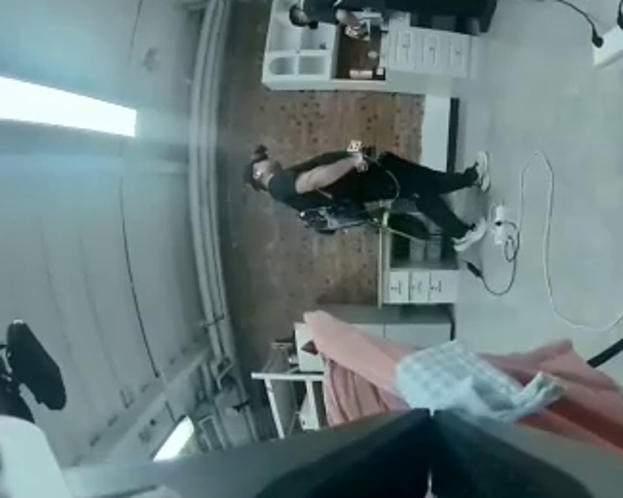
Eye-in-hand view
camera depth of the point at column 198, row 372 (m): 3.43
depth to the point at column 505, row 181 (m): 1.33
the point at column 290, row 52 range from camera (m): 2.63
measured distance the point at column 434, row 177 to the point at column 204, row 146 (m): 2.30
